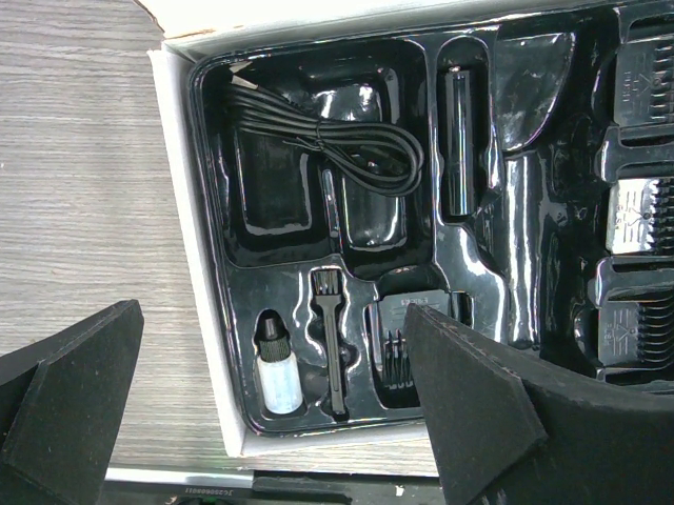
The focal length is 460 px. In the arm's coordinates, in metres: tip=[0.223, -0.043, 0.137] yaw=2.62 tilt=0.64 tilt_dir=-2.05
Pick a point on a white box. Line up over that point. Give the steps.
White box: pixel (210, 28)
Going straight down, the gripper lands at: (277, 254)
Gap right in the picture ≈ -0.027 m
Gap up in the picture ≈ 0.100 m
Picture right, in the arm's axes = (cos(yaw), sin(yaw)) = (cos(2.62), sin(2.62)) = (-0.867, 0.498)
Picture up, in the arm's axes = (-sin(yaw), cos(yaw)) = (-0.498, -0.867)
Move = gap right · picture right + gap up · picture up = -0.027 · (-0.867, 0.498) + 0.100 · (-0.498, -0.867) = (-0.026, -0.100) m
New position = tip + move = (0.223, -0.043) + (-0.026, -0.100) = (0.197, -0.143) m
Length of the move = √((-0.026)² + (-0.100)²) = 0.103 m
Already lined up (within 0.02 m)? 0.103 ≥ 0.02, so no
